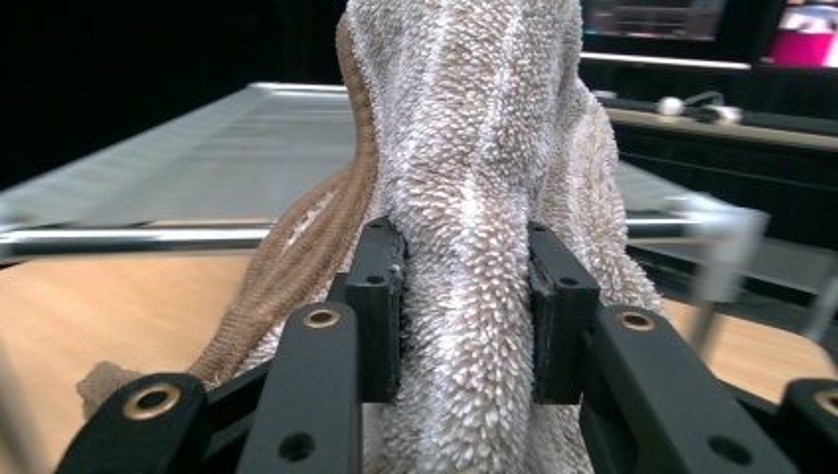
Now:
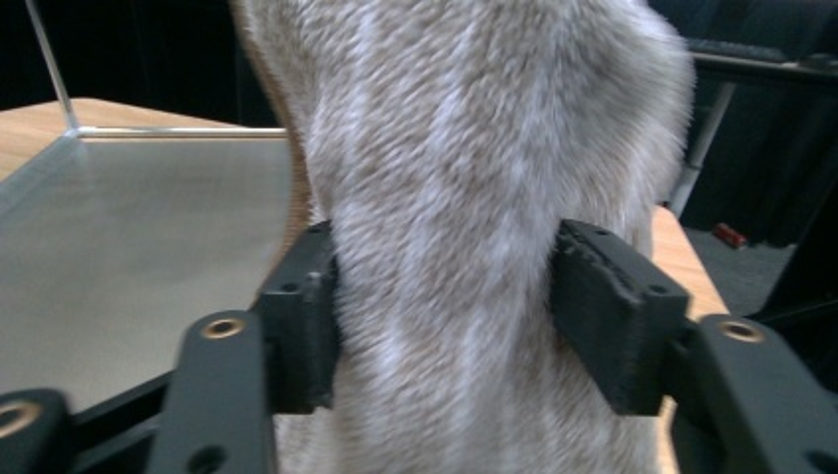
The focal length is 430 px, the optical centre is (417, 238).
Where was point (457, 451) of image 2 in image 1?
out of view
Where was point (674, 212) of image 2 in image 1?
[825, 307]
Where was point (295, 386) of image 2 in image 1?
on the gripper
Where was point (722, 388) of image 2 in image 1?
on the gripper
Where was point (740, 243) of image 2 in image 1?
out of view
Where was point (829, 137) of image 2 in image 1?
out of view
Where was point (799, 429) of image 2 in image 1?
on the gripper
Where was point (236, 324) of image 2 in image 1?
on the gripper
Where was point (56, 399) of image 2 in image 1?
on the gripper
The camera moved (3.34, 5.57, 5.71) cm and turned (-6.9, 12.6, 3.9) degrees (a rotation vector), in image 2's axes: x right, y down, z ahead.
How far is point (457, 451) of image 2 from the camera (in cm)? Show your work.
Same point in image 1: out of view, so can't triangulate
Estimated depth: about 9.1 cm
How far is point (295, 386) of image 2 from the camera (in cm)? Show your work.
Same point in image 1: it moves with the camera, so can't triangulate
Estimated depth: about 7.6 cm
